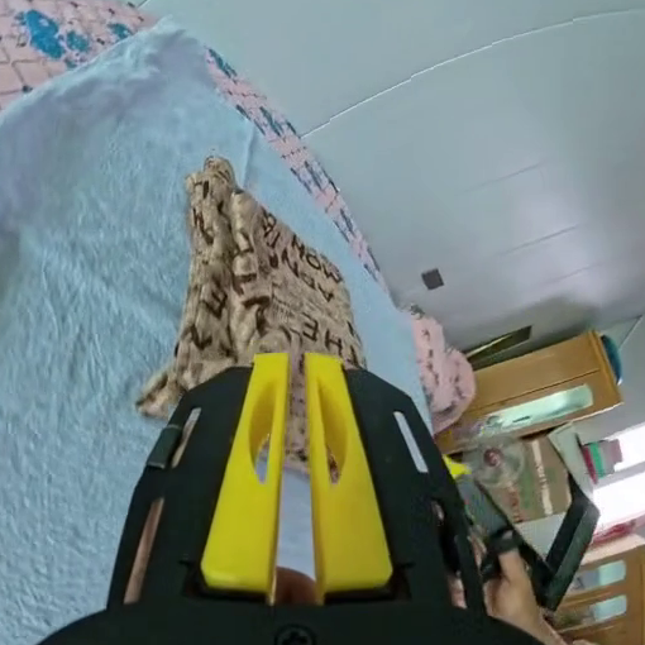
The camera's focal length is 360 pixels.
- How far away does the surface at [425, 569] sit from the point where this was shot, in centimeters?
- 5.8 centimeters
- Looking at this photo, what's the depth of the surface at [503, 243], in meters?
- 1.872 meters
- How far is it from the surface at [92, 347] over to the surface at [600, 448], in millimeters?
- 4630 millimeters
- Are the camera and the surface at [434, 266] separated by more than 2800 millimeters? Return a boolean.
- false
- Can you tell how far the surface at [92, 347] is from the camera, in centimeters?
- 25.7 centimeters
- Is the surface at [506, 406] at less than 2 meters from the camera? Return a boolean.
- false
